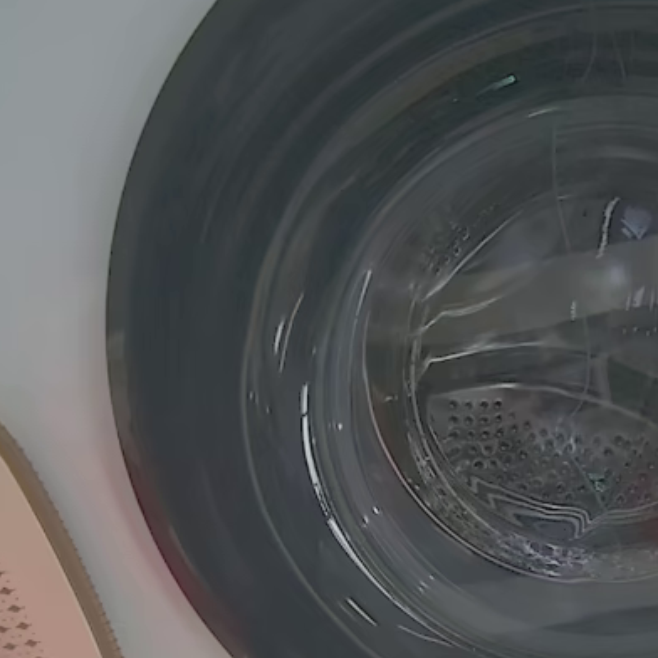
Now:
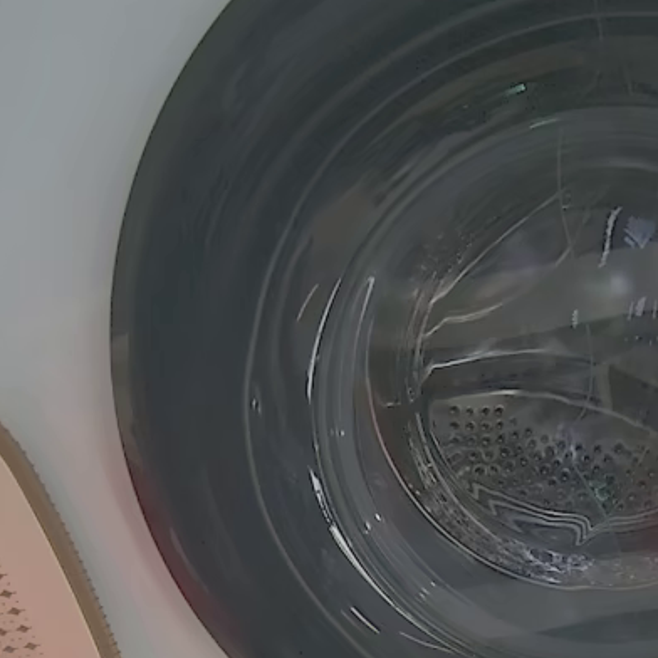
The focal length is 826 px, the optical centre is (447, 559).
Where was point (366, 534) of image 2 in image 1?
[365, 529]
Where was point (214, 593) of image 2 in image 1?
[213, 589]
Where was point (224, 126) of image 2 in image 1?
[217, 120]
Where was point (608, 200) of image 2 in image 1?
[605, 191]
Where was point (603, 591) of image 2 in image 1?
[603, 584]
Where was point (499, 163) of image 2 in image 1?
[494, 155]
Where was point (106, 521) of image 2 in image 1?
[105, 517]
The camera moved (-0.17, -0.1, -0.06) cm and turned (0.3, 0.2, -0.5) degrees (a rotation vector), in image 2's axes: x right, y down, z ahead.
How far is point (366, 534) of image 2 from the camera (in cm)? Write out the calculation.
In image 1: (365, 529)
Lens distortion: small
Without the rotation = (365, 529) rotated by (-0.3, -0.2, 0.5) degrees = (362, 533)
Disparity in x = 362 - 366 = -4 px, too small to triangulate
Estimated depth: about 46.0 cm
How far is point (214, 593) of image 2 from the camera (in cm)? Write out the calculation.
In image 1: (213, 589)
Lens distortion: small
Without the rotation = (213, 589) rotated by (-0.3, -0.2, 0.5) degrees = (210, 591)
Disparity in x = 210 - 214 = -4 px, too small to triangulate
Estimated depth: about 43.1 cm
